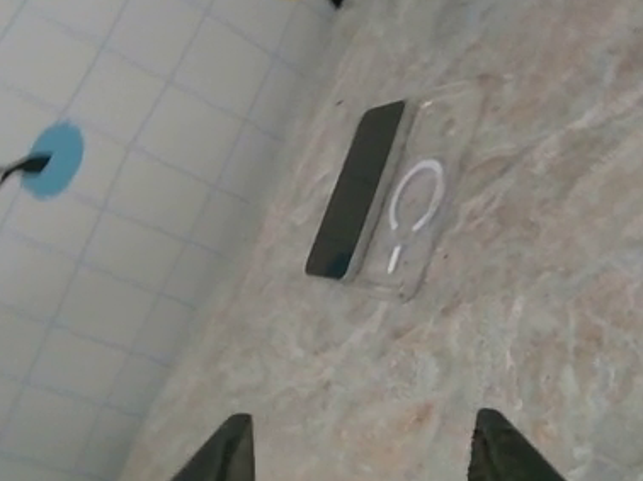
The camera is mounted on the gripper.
Please identify which of pixel (140, 330) and pixel (182, 429) is nearest the camera. pixel (182, 429)
I'd like the distance from the camera to pixel (26, 90). I need it in millimetres. A rough figure will do. Number only. 679
If I'm looking through this camera, how far away is pixel (225, 303) (millimetres)? A rough figure will do. Number only. 660
Please report the distance between the lens and pixel (118, 396). I need it in millimetres. A rough figure will do. Number only. 759
